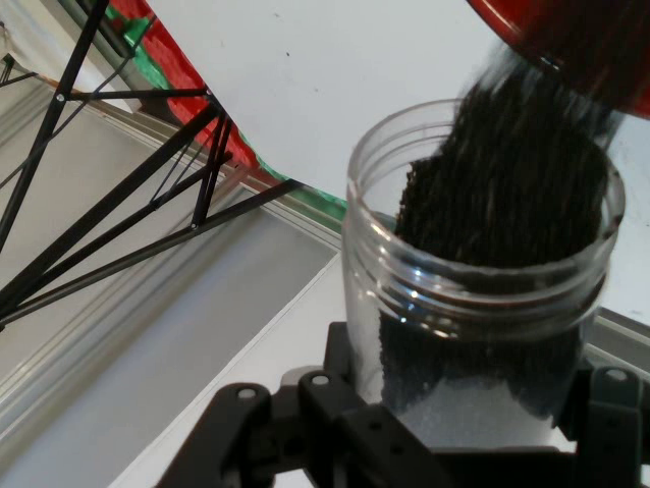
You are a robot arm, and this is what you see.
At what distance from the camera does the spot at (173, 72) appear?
98.7 centimeters.

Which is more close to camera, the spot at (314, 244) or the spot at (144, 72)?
The spot at (314, 244).

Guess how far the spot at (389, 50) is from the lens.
38.4 centimeters.

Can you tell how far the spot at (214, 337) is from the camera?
93.8 centimeters.

